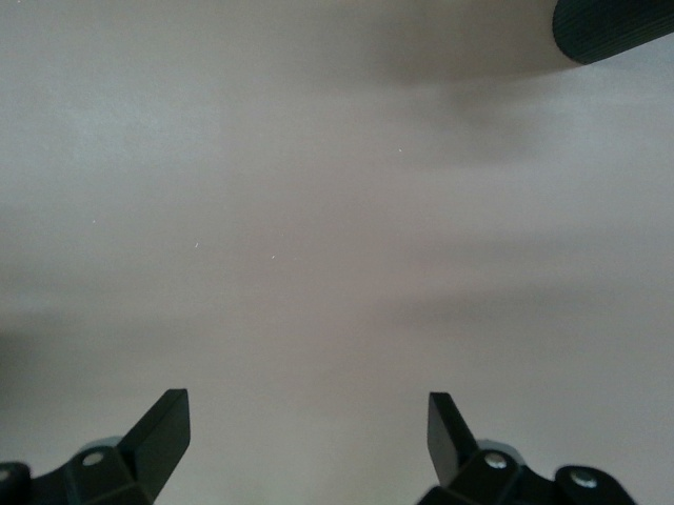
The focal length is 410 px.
depth to the surface at (211, 95) (mm) = 488
point-to-point distance the surface at (397, 100)–the surface at (211, 95) (mm) = 225
true distance the surface at (24, 162) to the surface at (533, 355) (mm) = 711
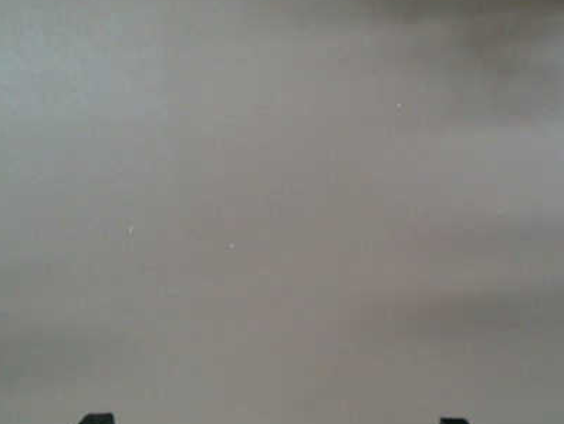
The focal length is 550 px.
depth to the surface at (235, 303) (mm) = 554
point-to-point distance the surface at (235, 303)–the surface at (212, 309) (mm) = 24
true distance the surface at (527, 249) to the surface at (505, 255) (mm) = 24
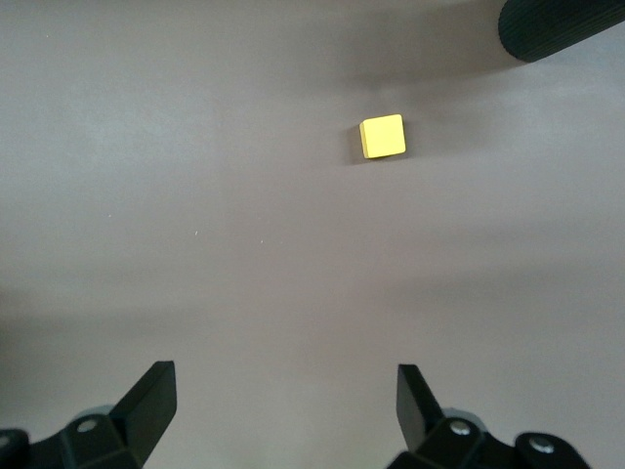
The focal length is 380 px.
depth to the surface at (380, 399) (mm) = 615
point-to-point distance the surface at (372, 186)–the surface at (185, 322) (mm) = 359
true distance the surface at (422, 431) to the surface at (283, 26) (mm) = 533
